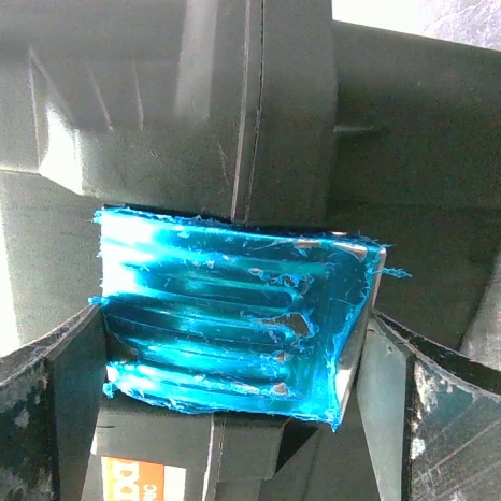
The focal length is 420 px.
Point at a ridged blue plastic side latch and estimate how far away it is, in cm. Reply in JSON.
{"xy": [231, 317], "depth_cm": 12.3}
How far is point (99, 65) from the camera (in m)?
0.113
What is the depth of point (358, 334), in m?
0.121
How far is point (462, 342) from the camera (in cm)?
18.5
